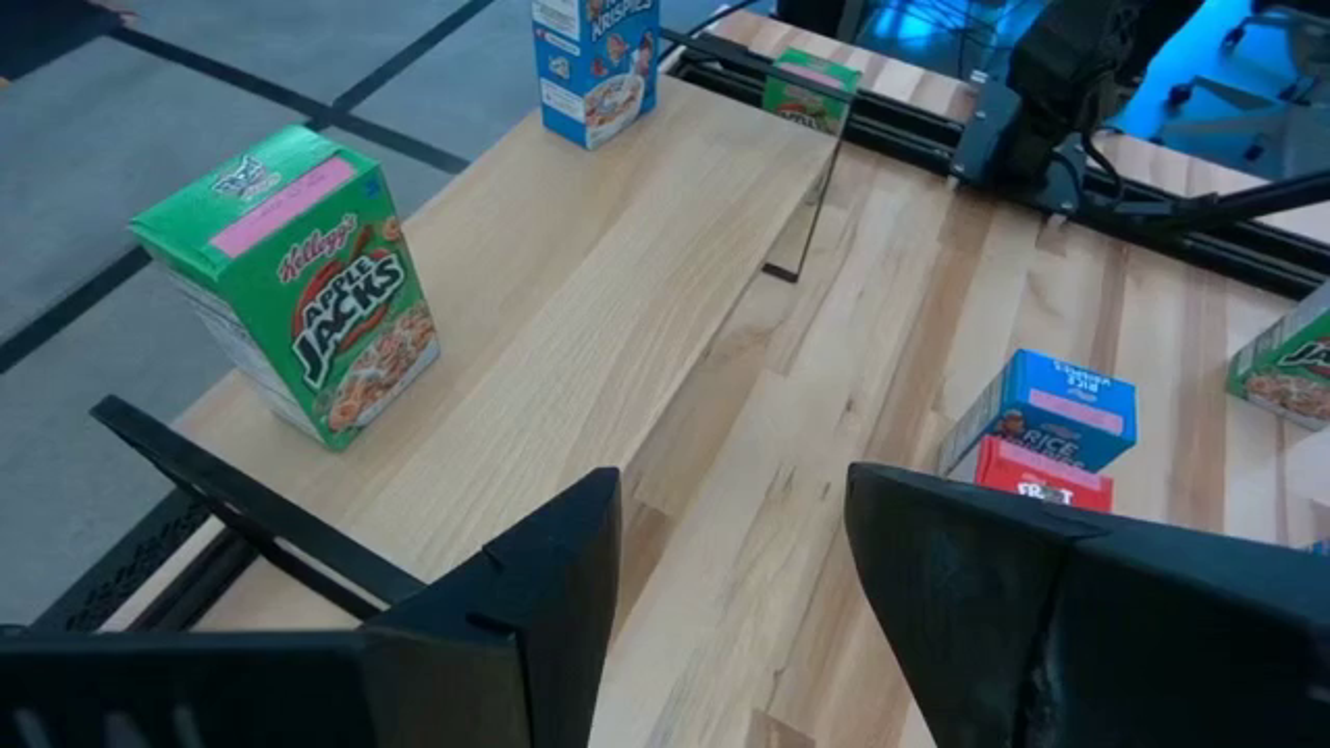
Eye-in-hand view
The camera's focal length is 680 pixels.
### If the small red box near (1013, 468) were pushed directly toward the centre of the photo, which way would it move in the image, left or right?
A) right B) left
B

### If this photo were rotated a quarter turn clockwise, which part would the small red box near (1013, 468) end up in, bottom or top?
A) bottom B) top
A

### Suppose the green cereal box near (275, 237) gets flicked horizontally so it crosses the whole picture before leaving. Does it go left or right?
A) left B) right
B

